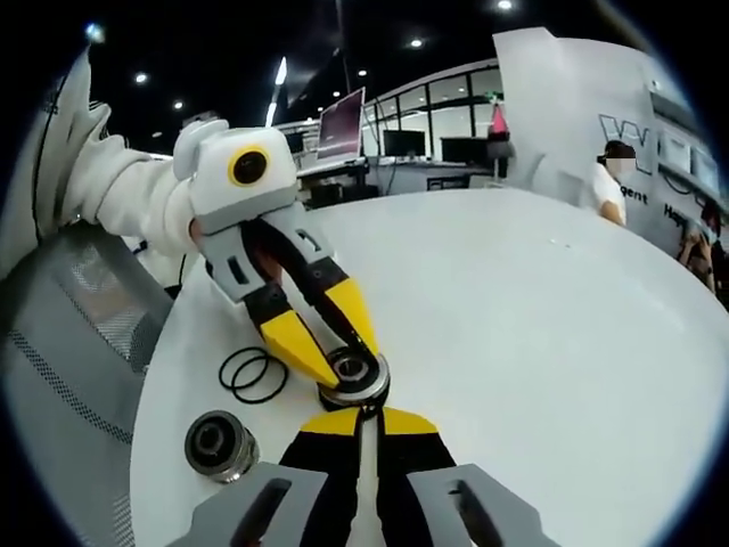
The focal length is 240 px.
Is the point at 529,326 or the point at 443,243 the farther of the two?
the point at 443,243

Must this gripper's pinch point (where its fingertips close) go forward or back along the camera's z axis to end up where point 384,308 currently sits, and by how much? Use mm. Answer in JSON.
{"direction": "forward", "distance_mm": 82}

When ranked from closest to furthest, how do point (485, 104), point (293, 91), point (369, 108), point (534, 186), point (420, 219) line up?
point (420, 219)
point (293, 91)
point (534, 186)
point (485, 104)
point (369, 108)

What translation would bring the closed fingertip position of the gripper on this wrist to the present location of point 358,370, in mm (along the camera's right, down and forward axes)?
(-9, -17, 1)

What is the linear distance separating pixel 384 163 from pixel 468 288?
2504 millimetres

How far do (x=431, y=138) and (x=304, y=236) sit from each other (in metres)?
4.170

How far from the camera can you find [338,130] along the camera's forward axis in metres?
0.678

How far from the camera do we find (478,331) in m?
0.170

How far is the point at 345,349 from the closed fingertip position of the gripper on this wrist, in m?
0.034

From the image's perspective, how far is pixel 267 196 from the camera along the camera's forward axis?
12.6 cm

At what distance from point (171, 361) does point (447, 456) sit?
0.740 feet

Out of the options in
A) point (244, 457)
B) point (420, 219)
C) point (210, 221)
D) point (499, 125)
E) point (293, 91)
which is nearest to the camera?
point (244, 457)

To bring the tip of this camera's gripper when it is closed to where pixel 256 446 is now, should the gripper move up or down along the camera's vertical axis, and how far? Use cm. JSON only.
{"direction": "down", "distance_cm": 2.6}

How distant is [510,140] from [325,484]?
2.562 metres

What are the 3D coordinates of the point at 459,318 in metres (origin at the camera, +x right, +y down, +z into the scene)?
(0.075, 0.024, 0.185)

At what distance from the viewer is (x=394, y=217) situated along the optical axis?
0.456 meters

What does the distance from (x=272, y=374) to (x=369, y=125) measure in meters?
5.334

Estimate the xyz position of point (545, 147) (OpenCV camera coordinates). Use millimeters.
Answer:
(1444, -1152, 1296)

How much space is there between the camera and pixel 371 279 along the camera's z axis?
0.251m

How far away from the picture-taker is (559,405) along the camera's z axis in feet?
0.331

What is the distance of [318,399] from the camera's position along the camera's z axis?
13.3cm

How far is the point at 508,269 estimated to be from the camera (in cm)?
24.7

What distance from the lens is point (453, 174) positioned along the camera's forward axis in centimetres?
189.4

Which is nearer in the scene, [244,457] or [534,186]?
[244,457]

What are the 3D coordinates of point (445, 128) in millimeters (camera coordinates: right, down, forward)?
(1213, -2489, 2969)

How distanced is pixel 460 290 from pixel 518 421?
0.141 metres

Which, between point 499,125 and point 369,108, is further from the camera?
point 369,108
